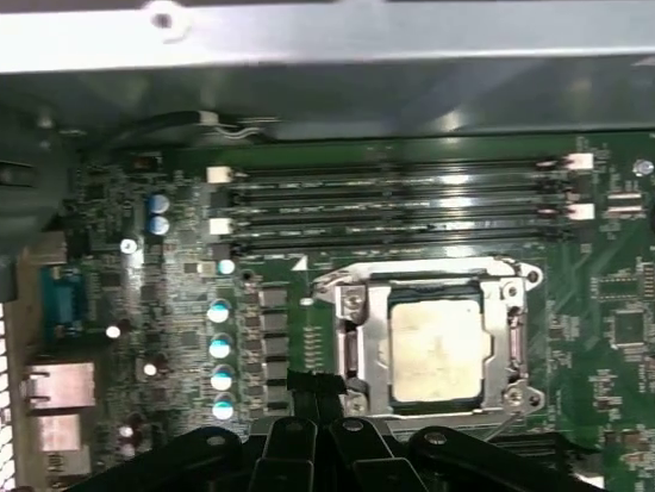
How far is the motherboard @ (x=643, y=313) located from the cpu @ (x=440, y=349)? approx. 10.0 cm
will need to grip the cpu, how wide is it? approx. 4.5 cm
